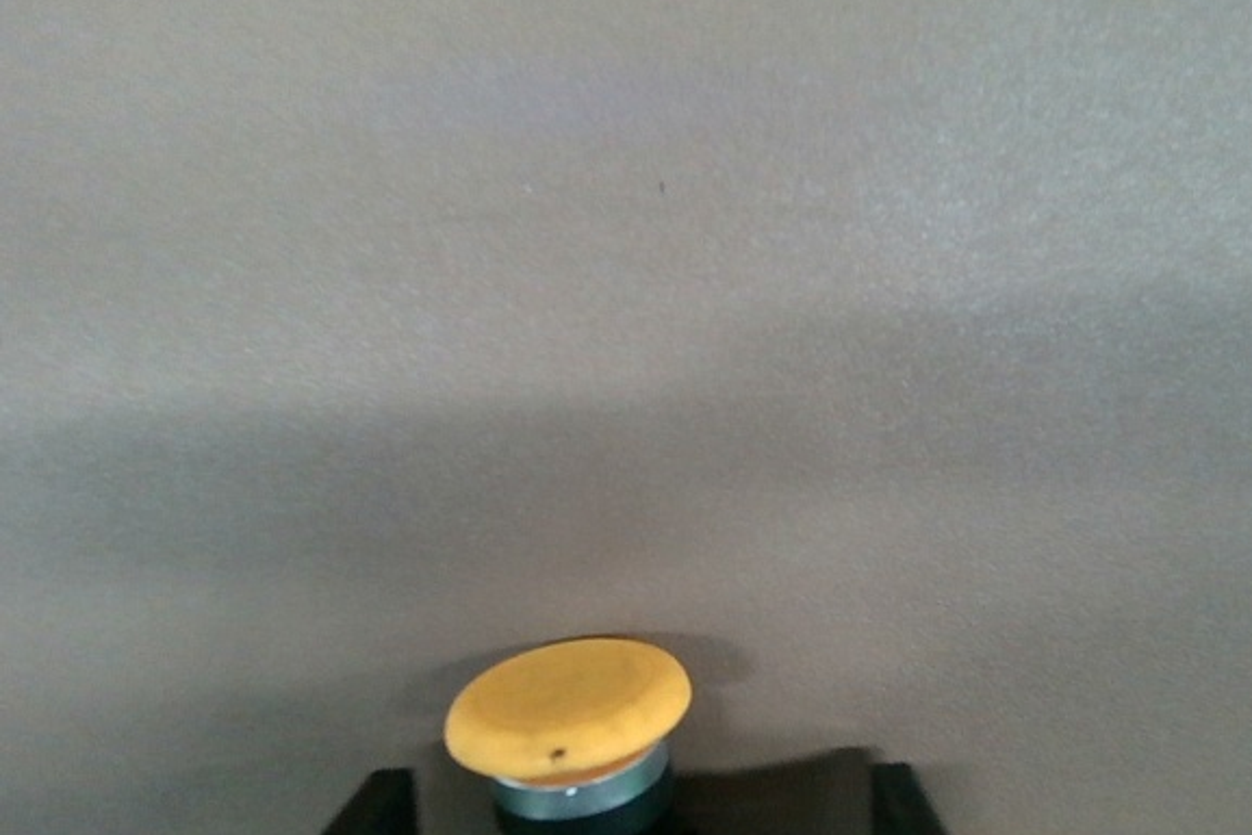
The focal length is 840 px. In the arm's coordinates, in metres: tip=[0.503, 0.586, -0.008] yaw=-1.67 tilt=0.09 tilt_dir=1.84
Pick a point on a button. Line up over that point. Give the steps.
Button: at (569, 718)
Going straight down, the gripper lands at: (644, 783)
Error right in the image: about -0.008 m
Error up in the image: about 0.026 m
Image right, in the arm's axes = (cos(yaw), sin(yaw)) = (cos(-1.67), sin(-1.67)) = (-0.099, -0.995)
Image up, in the arm's axes = (-sin(yaw), cos(yaw)) = (0.995, -0.099)
Move = error right * image right + error up * image up = -0.008 * (-0.099, -0.995) + 0.026 * (0.995, -0.099) = (0.027, 0.005) m
Target = tip + move = (0.503, 0.586) + (0.027, 0.005) = (0.530, 0.591) m
Distance to move = sqrt(0.027^2 + 0.005^2) = 0.027 m
Lined up already (within 0.02 m)? 0.027 >= 0.02, so no
